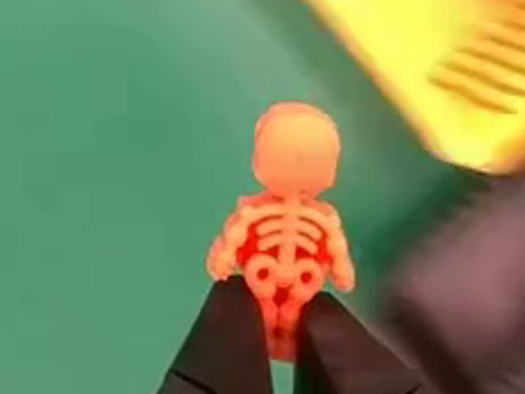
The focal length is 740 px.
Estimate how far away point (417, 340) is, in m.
0.260
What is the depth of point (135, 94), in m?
0.243
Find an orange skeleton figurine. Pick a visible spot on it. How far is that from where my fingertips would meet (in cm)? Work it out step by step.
Where the fingertips would meet: at (276, 324), depth ≈ 10.9 cm
Orange skeleton figurine: at (282, 240), depth ≈ 10.3 cm
Forward = object depth − fingertip depth = 10.3 − 10.9 = -0.6 cm
Right of the fingertips ≈ 0.0 cm
Down from the fingertips ≈ -1.3 cm
Straight-line distance = √(forward² + right² + down²) = √((-0.6)² + 0.0² + (-1.3)²) = 1.4 cm
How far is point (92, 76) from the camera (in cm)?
24.1
